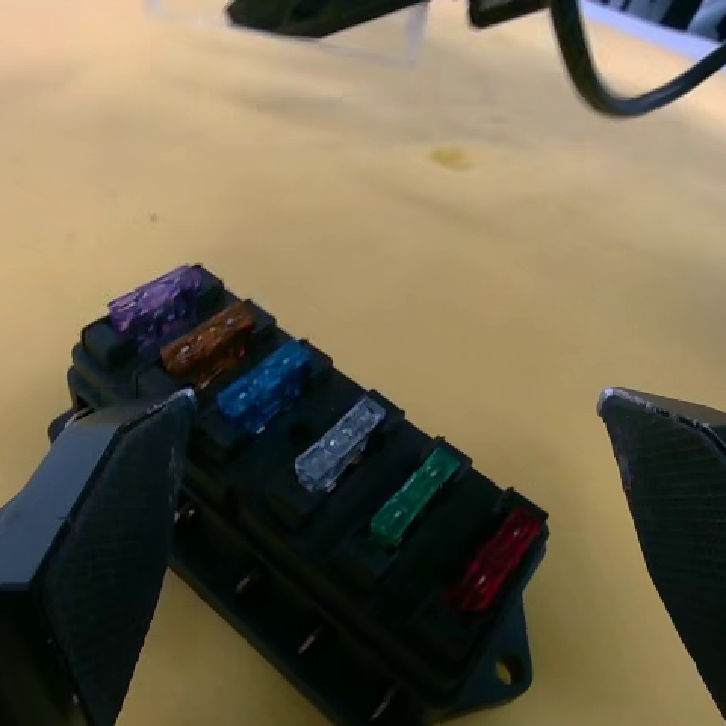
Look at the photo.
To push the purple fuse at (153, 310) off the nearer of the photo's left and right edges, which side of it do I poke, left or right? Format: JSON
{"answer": "right"}
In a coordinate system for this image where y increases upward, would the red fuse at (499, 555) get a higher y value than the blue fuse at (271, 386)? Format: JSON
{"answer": "no"}
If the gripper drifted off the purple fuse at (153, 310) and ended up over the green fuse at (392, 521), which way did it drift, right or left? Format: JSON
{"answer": "right"}
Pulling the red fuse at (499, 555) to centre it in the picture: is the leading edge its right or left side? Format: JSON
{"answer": "left"}
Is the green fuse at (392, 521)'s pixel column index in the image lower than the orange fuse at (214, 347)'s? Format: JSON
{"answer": "no"}
